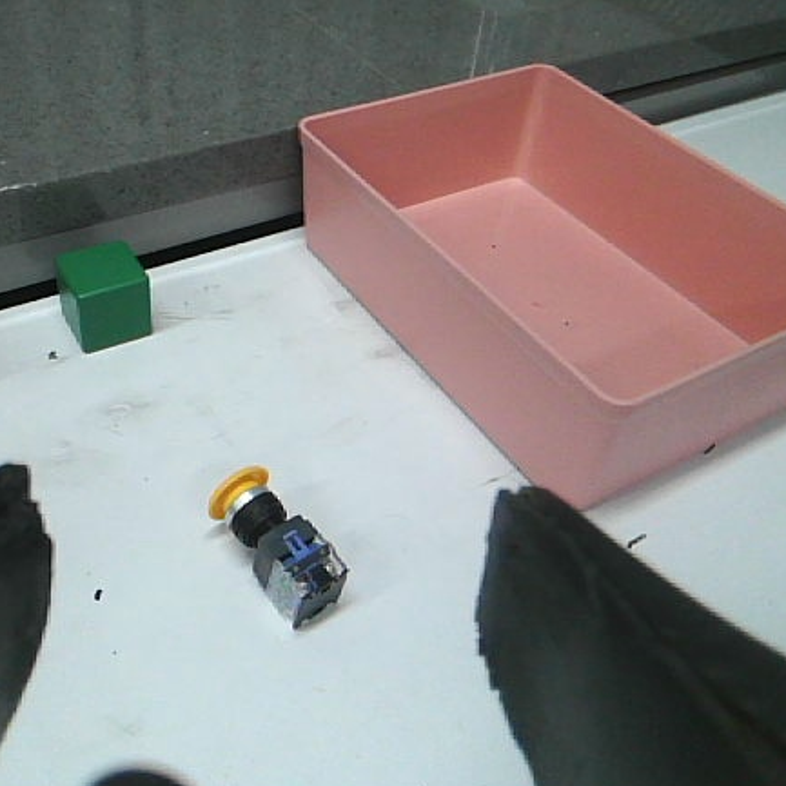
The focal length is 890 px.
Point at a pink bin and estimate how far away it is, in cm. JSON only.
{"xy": [603, 293], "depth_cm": 65.5}
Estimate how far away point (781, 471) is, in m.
0.536
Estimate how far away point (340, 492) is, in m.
0.508
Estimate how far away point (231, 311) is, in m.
0.621
